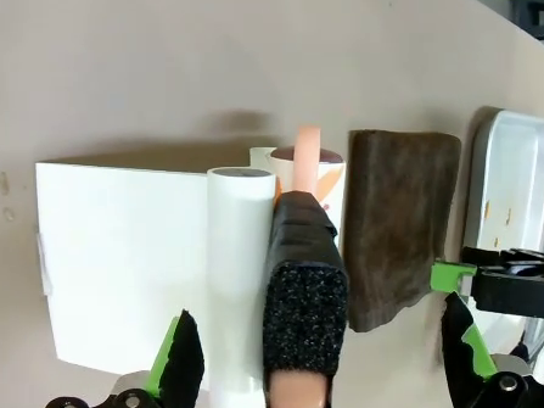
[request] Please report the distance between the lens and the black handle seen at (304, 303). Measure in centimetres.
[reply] Approx. 10.3 centimetres
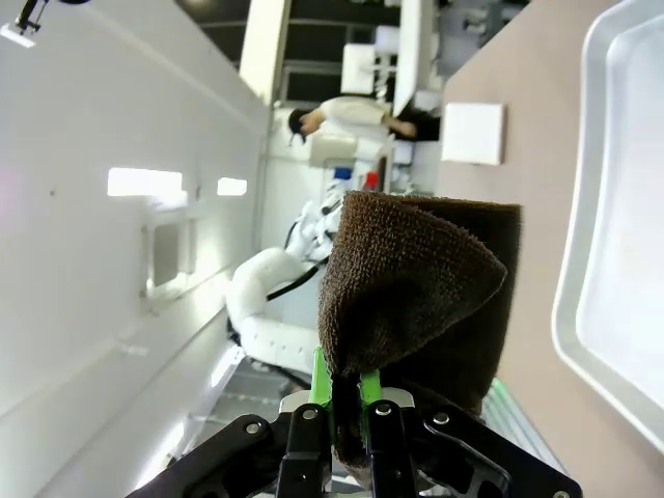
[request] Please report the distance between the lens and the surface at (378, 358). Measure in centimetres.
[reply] Approx. 13.1 centimetres
